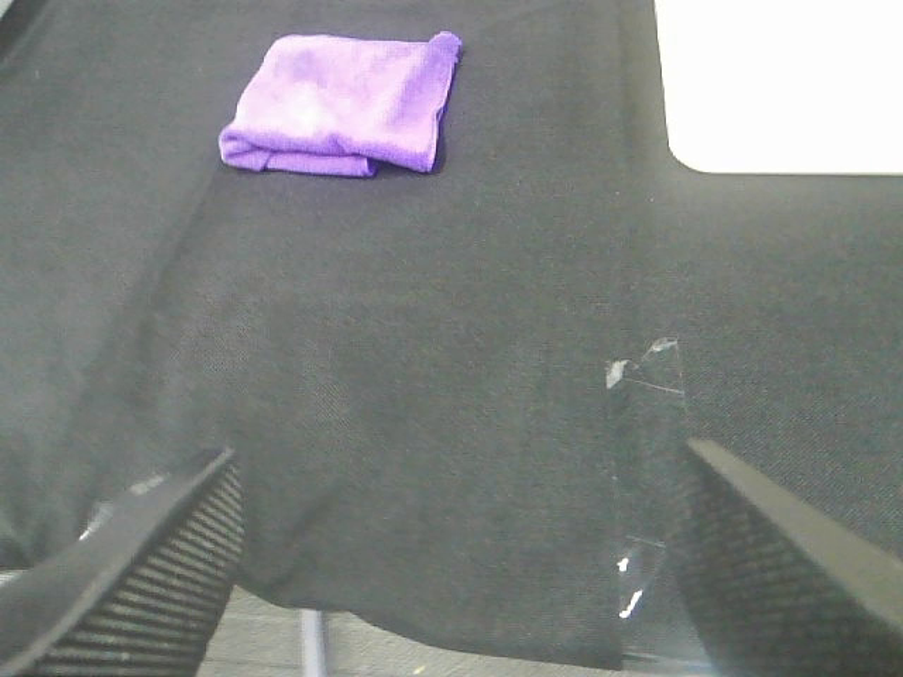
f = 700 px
width (the towel) = 16.9 centimeters.
measured depth of the towel = 57.8 centimeters.
